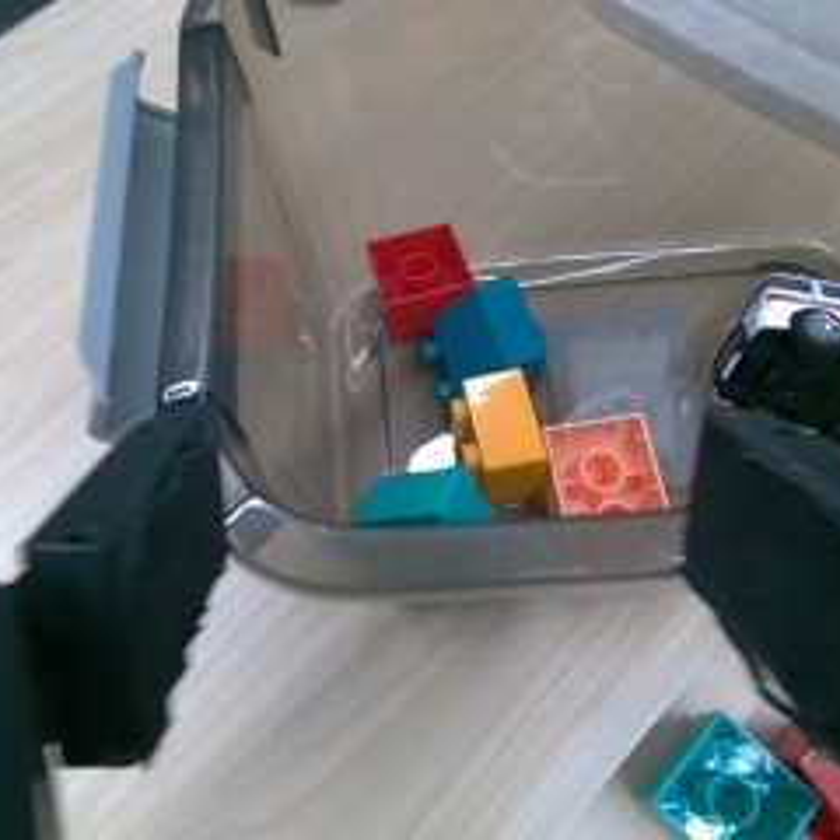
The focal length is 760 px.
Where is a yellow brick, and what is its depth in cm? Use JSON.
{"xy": [502, 432], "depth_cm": 22.6}
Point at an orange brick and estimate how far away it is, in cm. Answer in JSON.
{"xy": [603, 463], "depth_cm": 23.4}
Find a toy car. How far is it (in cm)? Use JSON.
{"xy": [838, 348], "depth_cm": 22.2}
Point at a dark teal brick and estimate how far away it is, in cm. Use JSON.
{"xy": [491, 330], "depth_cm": 24.4}
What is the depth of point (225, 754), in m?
0.230
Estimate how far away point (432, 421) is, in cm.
26.8
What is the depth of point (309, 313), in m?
0.247
